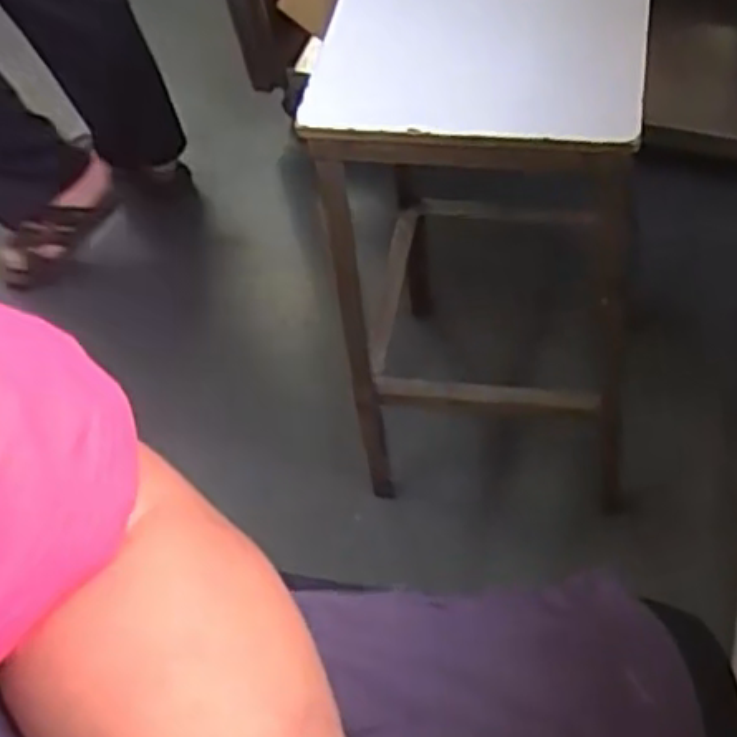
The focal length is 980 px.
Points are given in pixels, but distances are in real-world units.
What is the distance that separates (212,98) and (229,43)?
13.2cm

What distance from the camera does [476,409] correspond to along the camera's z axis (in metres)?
1.242

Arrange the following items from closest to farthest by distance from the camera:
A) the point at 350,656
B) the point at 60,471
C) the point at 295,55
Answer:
the point at 60,471
the point at 350,656
the point at 295,55

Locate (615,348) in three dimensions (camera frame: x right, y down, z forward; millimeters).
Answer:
(377, -31, 1456)

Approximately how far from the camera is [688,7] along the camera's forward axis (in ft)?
4.608

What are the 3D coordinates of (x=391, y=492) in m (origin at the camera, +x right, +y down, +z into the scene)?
(0.039, 0.179, 1.438)

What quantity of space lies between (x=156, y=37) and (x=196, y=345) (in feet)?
1.732

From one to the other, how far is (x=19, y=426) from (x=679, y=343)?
1270 millimetres

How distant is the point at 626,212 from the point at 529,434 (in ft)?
1.116

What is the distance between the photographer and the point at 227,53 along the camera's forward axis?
5.390 ft

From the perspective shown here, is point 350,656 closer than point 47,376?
No

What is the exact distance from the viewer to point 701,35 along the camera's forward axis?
1478mm

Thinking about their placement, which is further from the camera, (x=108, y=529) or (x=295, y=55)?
(x=295, y=55)

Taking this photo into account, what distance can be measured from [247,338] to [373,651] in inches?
43.76

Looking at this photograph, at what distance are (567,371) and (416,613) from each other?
1.013 meters

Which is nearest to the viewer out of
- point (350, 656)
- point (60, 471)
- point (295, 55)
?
point (60, 471)

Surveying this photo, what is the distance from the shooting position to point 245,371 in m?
1.586

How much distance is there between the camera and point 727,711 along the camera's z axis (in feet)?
1.944

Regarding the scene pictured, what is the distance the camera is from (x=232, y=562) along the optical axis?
0.344 metres

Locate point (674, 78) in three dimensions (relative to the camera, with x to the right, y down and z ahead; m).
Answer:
(0.527, -0.498, 1.617)

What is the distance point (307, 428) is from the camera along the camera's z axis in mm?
1556

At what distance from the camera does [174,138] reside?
1.647m
